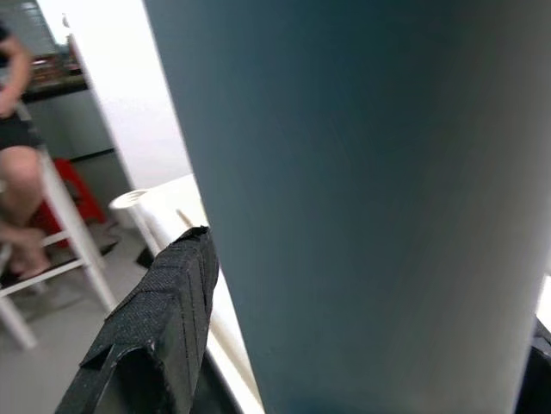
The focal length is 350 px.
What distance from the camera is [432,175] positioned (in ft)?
0.178

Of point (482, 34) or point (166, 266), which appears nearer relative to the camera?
point (482, 34)

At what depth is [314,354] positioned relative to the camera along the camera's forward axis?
6.4cm

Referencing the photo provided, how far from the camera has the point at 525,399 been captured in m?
0.066

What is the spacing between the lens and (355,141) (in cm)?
5.4

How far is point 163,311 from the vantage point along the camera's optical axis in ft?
0.213

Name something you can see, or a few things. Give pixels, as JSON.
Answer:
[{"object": "person", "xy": [16, 154]}]

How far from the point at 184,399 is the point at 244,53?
65 millimetres

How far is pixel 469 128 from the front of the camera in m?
0.054

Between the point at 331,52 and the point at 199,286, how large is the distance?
57 mm

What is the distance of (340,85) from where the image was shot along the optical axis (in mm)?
52

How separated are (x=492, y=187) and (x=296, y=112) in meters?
0.034

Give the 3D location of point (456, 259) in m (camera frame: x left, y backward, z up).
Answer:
(-0.030, -0.057, -0.009)

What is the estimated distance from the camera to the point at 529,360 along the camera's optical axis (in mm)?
67

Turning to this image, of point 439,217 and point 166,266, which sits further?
point 166,266

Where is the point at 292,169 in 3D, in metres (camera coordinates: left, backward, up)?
(-0.003, -0.057, 0.006)
